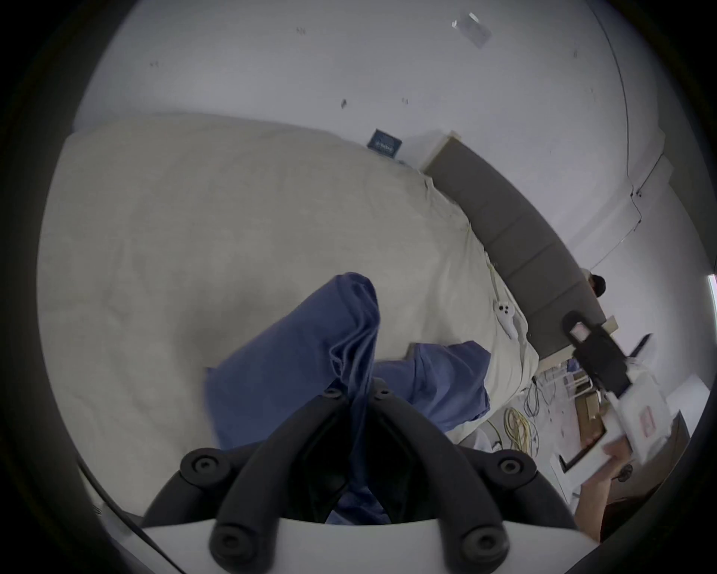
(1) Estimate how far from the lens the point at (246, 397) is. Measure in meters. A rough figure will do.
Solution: about 0.16 meters
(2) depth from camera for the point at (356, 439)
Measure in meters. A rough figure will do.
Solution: about 0.08 meters
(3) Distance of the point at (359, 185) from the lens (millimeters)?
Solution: about 594 millimeters
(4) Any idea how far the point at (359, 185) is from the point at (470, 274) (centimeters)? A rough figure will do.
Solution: about 44 centimeters
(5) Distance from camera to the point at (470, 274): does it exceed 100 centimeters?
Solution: nope
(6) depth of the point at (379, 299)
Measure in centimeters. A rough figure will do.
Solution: about 38 centimeters
